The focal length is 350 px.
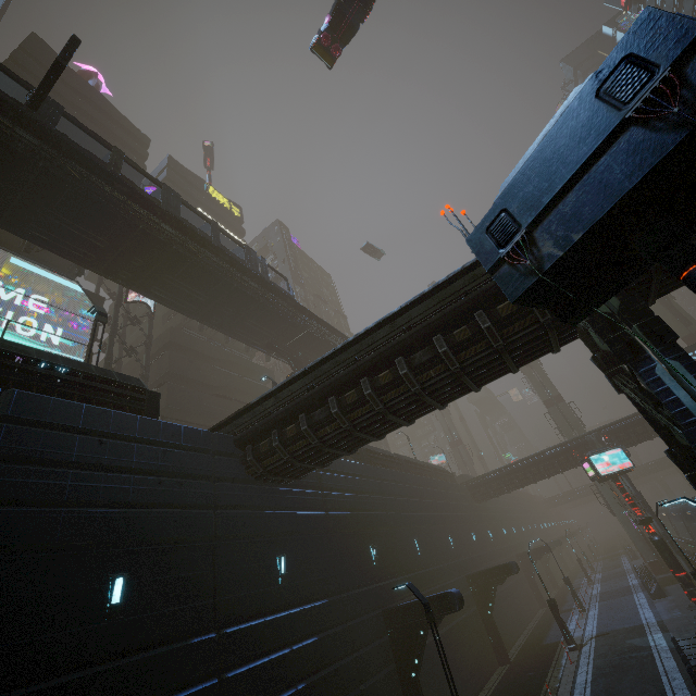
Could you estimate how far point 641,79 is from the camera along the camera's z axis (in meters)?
3.15

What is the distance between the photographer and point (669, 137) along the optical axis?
2975mm

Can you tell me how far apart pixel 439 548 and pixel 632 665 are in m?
10.5

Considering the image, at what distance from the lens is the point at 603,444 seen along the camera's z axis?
103ft

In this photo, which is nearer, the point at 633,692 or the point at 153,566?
the point at 153,566

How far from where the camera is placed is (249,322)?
25141 millimetres

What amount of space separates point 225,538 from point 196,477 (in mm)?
2193

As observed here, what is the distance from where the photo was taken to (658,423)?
30.1 ft

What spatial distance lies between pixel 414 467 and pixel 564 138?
28.0m

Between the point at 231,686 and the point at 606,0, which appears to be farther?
the point at 606,0

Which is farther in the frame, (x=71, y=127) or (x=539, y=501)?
(x=539, y=501)

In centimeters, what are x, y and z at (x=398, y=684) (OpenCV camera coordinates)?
(204, 1355, 1401)

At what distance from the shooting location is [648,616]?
883 inches

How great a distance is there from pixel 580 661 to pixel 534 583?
20503 millimetres

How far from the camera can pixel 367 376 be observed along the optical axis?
11.4m

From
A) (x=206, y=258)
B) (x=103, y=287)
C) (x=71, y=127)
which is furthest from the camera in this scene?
(x=103, y=287)

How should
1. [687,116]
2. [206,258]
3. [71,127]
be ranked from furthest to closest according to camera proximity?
[71,127], [206,258], [687,116]

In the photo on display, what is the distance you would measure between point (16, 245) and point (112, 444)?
868 inches

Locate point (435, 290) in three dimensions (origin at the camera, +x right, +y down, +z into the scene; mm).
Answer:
(2531, -1651, 10062)

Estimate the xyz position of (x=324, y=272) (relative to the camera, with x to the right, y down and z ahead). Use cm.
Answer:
(-493, -1592, 7331)

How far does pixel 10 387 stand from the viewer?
29.6 feet

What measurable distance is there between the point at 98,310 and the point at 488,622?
96.0ft

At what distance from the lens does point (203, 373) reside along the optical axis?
29172 mm
